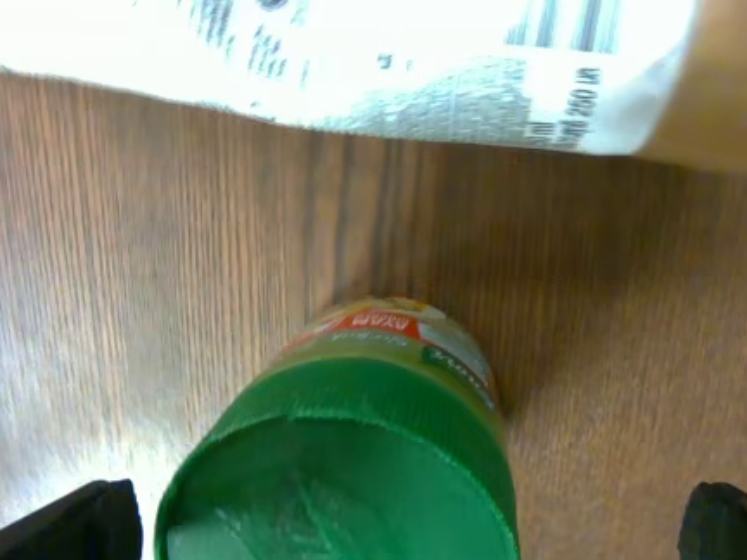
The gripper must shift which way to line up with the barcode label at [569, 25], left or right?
right

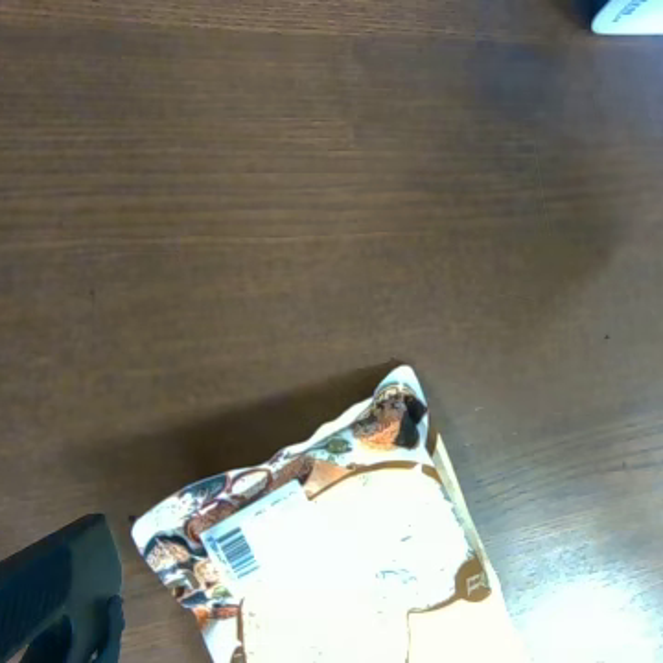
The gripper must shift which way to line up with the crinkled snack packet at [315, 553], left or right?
left

